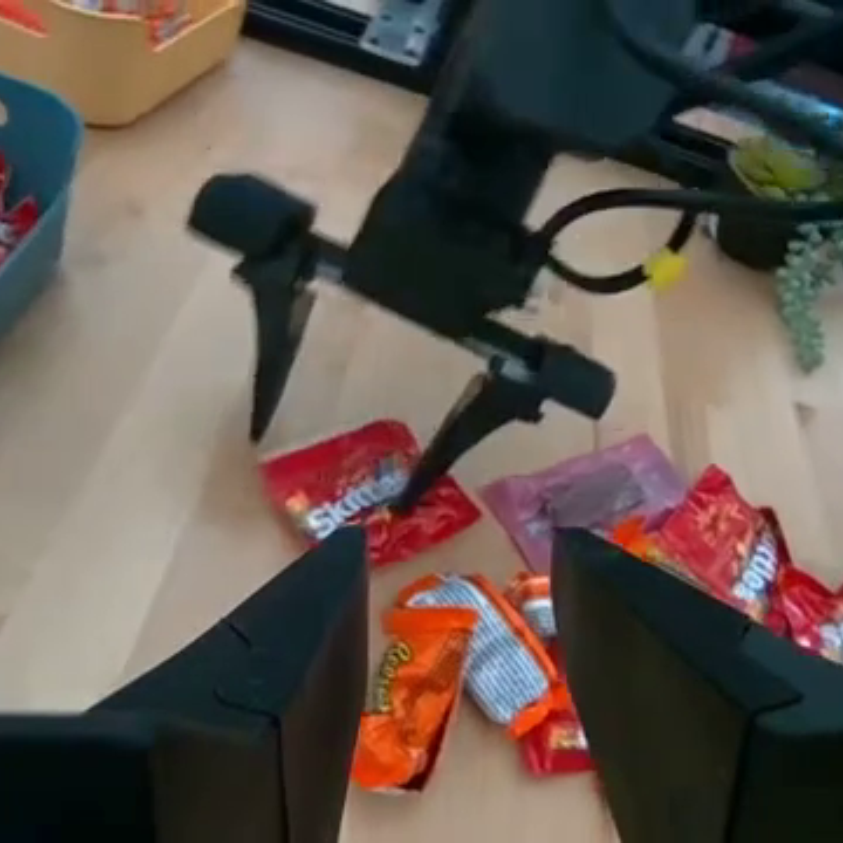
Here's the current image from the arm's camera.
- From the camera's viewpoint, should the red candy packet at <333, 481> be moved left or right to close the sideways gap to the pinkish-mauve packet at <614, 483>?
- right
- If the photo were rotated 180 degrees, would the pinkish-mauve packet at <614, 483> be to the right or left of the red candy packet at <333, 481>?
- left
